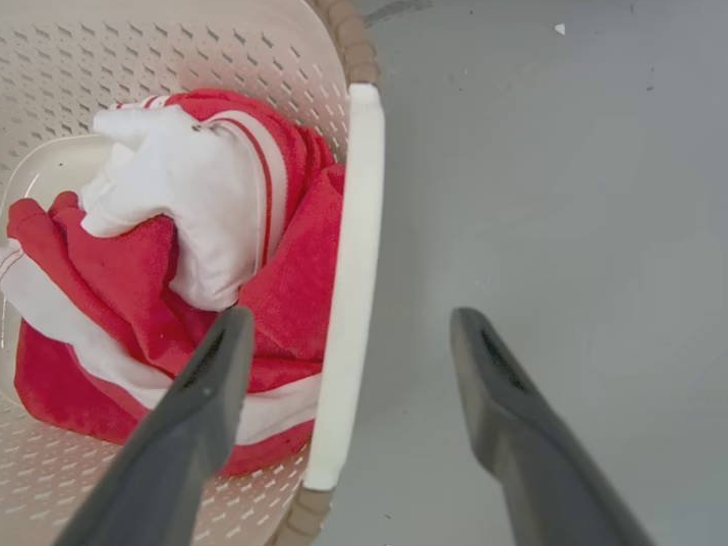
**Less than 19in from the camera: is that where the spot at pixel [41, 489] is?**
Yes

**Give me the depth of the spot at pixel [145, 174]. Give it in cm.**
22.6cm

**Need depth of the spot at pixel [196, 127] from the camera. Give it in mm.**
231mm

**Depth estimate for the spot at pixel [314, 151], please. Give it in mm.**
266mm

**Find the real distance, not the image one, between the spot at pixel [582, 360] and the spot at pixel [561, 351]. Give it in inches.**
0.5in

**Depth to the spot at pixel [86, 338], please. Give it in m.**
0.237m

